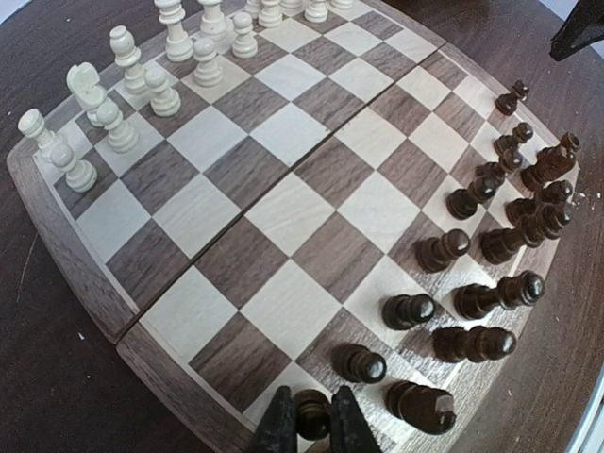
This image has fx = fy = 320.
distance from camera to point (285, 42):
18 cm
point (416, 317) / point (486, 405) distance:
10 cm
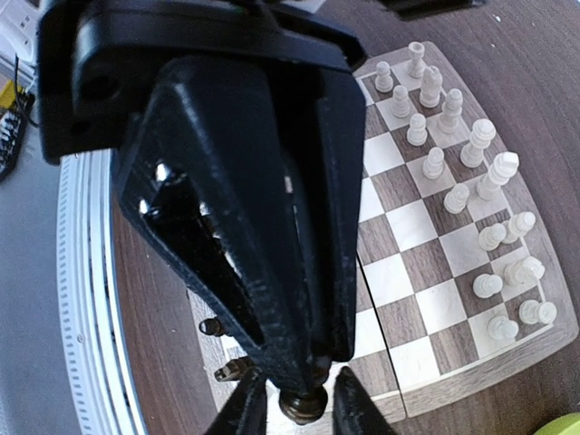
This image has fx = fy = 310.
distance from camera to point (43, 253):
37 cm
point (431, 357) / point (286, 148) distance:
18 cm
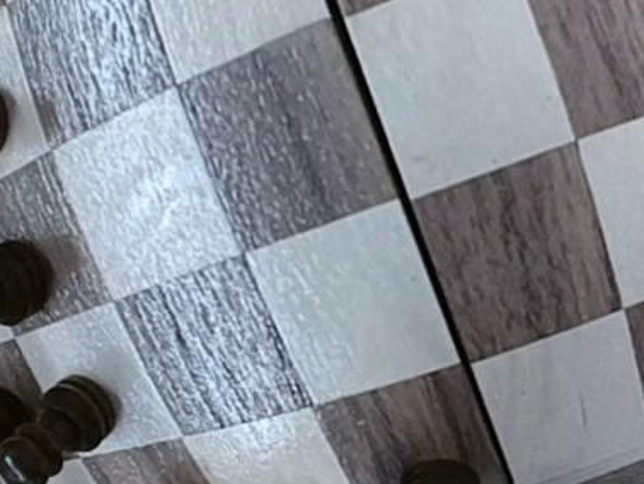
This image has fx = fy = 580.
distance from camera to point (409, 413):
10 cm
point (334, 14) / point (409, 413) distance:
7 cm
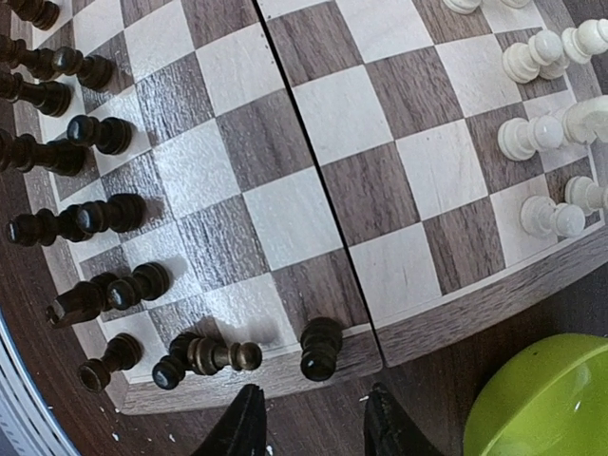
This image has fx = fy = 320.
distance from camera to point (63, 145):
11 cm
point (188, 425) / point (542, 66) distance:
26 cm
